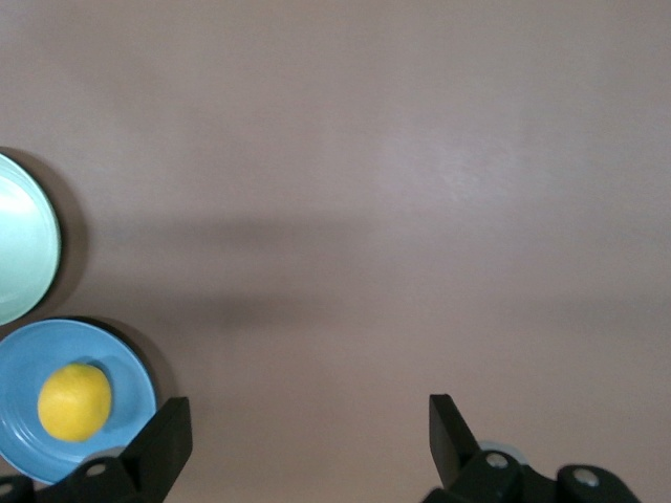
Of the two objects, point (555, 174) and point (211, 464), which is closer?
point (555, 174)

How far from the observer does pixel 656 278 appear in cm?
43.2

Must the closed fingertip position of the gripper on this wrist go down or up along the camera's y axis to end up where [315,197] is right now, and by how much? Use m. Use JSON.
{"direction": "up", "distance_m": 0.119}

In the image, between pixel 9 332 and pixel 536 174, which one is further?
pixel 9 332

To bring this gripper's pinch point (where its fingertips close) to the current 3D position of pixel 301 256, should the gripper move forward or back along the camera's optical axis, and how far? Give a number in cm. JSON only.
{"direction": "forward", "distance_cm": 27.8}

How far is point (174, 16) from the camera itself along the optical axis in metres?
0.416

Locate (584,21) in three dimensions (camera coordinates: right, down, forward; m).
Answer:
(0.248, -0.233, 0.404)

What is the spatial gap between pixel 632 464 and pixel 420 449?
9.48 inches

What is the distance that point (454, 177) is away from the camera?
426 mm

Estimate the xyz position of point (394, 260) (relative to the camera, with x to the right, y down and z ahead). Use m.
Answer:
(0.061, 0.008, 0.439)

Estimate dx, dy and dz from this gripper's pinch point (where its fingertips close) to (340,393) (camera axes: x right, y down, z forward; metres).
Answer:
(0.013, 0.099, 0.296)

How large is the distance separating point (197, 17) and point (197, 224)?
8.45 inches

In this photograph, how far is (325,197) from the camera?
0.433 m

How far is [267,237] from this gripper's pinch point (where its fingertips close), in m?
0.295

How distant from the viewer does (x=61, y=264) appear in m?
0.452

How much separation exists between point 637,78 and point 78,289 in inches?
25.15

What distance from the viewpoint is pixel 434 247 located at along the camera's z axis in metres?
0.436

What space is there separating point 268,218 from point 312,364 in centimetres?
17.0

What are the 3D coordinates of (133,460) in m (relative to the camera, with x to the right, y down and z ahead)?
(-0.057, 0.058, 0.112)

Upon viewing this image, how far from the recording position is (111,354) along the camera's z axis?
0.451 metres

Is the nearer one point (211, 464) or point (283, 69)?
point (283, 69)

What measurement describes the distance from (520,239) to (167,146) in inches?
15.38

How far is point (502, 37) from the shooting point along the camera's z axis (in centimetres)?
40.8

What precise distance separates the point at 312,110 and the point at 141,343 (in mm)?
323

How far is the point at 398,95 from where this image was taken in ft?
1.371
